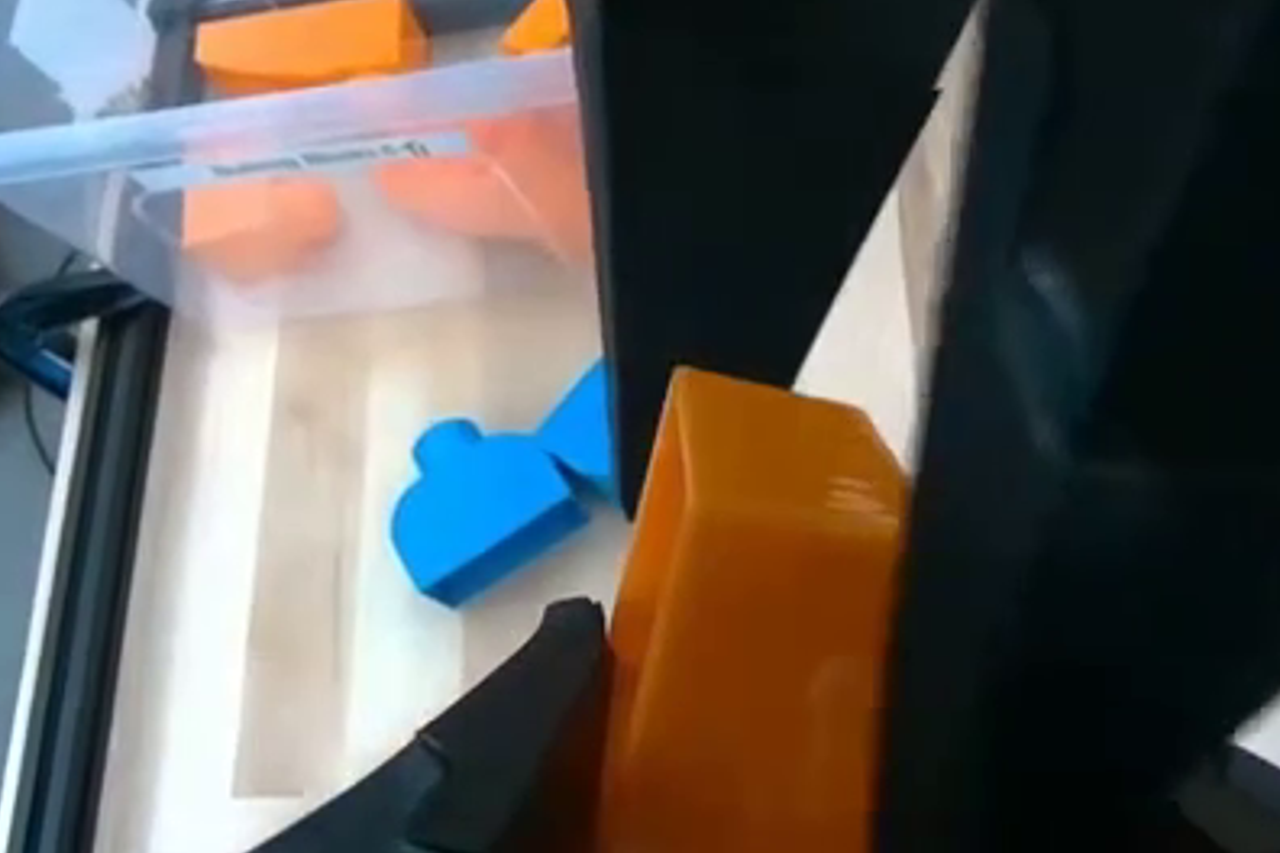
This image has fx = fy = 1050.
I'm curious how wide the small blue block at x=486, y=508 is. (in millimeters)

62 mm

Which is further into the scene, the orange block at x=321, y=43 or the small blue block at x=486, y=508?

The orange block

